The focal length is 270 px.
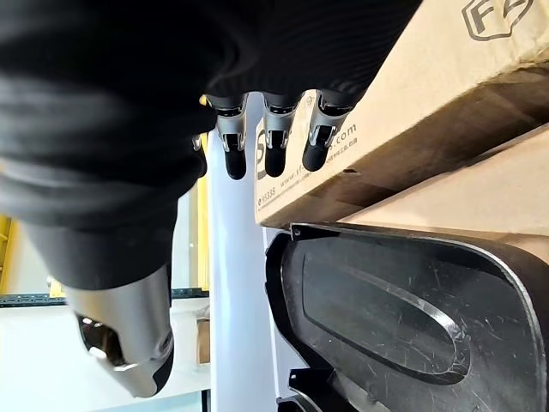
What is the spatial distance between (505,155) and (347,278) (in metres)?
0.152

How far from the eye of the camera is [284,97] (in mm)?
116

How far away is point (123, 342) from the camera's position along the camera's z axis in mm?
72

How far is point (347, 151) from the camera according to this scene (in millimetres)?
217

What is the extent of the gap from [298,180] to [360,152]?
6.7cm

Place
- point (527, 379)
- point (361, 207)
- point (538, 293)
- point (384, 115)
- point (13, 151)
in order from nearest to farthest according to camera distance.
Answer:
point (13, 151) < point (538, 293) < point (527, 379) < point (384, 115) < point (361, 207)

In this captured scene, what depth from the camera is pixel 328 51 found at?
0.236 ft

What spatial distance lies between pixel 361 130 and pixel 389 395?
214mm

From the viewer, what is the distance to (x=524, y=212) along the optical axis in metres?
0.158

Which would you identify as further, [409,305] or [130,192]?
[409,305]

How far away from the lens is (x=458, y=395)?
17.7cm

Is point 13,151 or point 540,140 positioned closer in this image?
point 13,151

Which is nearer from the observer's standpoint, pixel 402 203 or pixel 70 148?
pixel 70 148

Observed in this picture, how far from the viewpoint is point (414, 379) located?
20.4 centimetres

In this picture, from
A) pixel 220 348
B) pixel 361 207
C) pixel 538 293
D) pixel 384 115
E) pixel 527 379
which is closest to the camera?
pixel 538 293

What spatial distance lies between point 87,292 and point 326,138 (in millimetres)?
128

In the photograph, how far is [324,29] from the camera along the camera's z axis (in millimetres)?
64

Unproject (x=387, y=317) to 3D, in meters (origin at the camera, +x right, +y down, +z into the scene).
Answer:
(0.105, 0.081, 0.227)

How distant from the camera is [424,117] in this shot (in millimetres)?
172

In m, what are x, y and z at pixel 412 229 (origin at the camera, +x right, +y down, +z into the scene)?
(0.119, 0.008, 0.215)

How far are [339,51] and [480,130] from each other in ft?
0.552

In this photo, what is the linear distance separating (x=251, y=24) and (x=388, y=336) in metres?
0.243

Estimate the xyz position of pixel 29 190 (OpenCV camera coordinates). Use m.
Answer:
(-0.042, -0.005, 0.049)
